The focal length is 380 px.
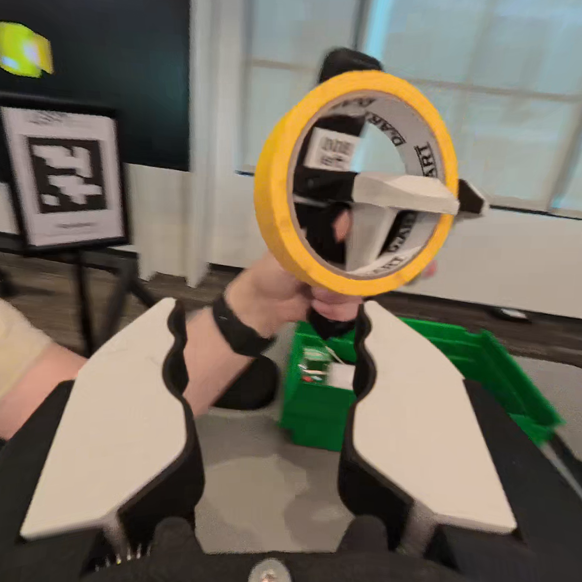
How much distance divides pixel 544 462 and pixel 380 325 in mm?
50

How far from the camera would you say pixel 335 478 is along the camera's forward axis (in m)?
0.411

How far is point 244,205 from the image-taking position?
2.887 metres

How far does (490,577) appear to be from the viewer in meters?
0.052

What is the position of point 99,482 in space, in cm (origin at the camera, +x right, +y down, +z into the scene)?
(-3.4, 3.4, 6.3)

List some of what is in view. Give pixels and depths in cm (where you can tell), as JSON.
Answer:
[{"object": "easel", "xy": [64, 172], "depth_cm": 79.9}, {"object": "green bin", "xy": [458, 357]}, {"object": "grey table", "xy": [254, 479], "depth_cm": 39.5}]

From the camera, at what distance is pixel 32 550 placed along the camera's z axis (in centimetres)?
5.3

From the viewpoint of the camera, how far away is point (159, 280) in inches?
108.08

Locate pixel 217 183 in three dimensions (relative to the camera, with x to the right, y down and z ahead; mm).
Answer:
(-548, -774, 2841)

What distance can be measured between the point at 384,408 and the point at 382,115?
151 millimetres

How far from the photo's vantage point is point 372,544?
0.180 feet

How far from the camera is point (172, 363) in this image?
0.095 m

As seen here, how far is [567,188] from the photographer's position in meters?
2.772
